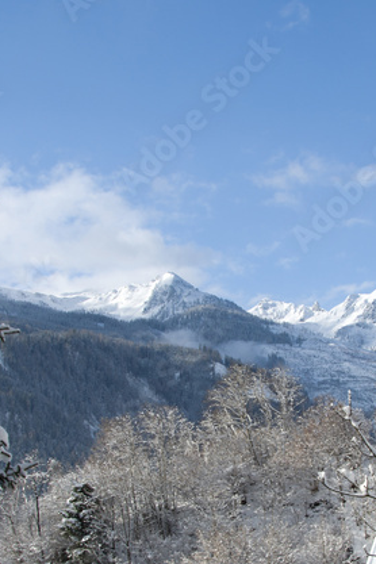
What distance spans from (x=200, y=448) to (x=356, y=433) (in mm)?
65466

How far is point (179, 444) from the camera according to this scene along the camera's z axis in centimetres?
6885

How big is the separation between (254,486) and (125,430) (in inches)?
522

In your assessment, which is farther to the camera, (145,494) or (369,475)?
(145,494)

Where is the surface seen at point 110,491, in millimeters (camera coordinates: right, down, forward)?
(-5992, 16221, 59752)

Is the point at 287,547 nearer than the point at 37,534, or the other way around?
the point at 287,547

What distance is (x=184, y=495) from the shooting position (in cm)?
6087

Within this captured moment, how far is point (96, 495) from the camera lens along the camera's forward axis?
187 ft

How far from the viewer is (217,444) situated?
66591mm

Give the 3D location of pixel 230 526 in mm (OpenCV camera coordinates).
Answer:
(2976, 17496, 54250)

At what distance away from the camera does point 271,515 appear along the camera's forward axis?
2272 inches

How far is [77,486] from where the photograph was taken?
175 feet

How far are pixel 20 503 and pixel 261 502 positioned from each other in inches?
826

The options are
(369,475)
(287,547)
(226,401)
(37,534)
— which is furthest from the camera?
(226,401)

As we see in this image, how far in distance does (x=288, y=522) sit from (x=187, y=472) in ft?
32.0

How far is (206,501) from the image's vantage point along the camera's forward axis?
58166 mm

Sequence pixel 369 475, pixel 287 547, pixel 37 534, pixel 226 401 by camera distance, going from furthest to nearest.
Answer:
pixel 226 401 → pixel 37 534 → pixel 287 547 → pixel 369 475

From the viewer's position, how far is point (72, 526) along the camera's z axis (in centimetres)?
5153

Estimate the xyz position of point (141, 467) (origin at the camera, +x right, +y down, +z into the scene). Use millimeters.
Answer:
(-3717, 14829, 61777)

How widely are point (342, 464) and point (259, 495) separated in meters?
57.2

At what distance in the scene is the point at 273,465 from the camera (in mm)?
60921

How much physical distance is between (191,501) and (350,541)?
1463cm
